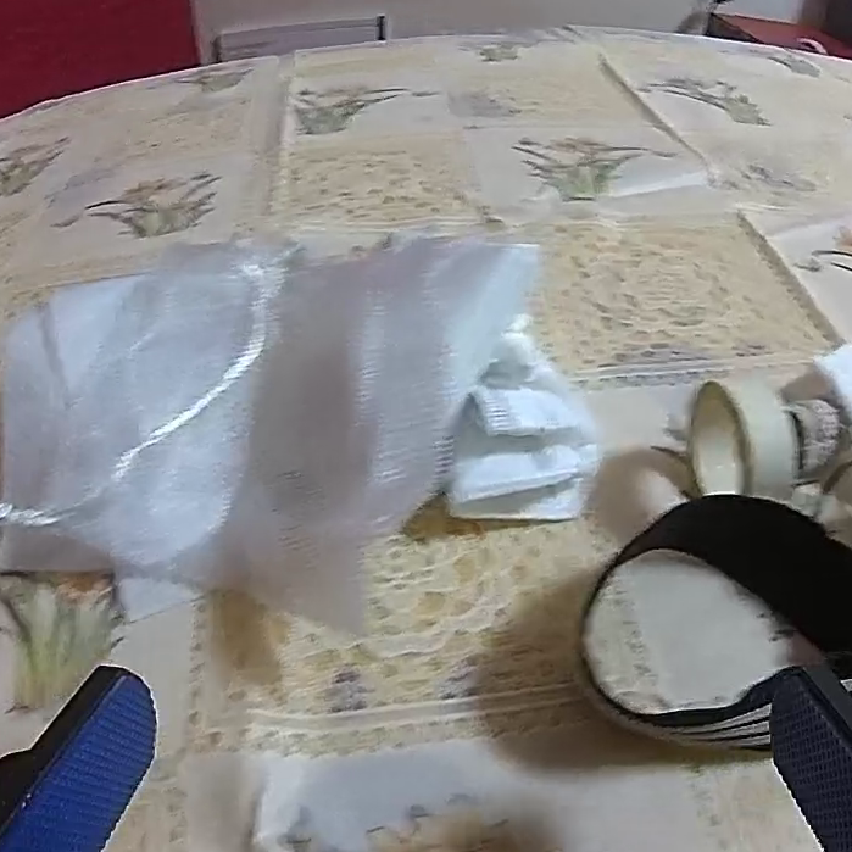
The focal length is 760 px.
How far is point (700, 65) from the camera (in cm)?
44.7
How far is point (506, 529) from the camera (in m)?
0.187
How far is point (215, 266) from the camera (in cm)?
19.4
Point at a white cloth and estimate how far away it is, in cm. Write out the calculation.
Position in the image: (525, 435)
Edge pixels: (517, 518), (541, 353)
Size in the image = √((541 - 517)² + (518 - 353)²) = 167 px
Real size ≈ 4.2 cm
Depth = focal length × real size / size in the image = 760 × 4.2 / 167 = 19.1 cm
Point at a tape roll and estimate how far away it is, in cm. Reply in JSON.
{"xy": [742, 440], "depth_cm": 16.6}
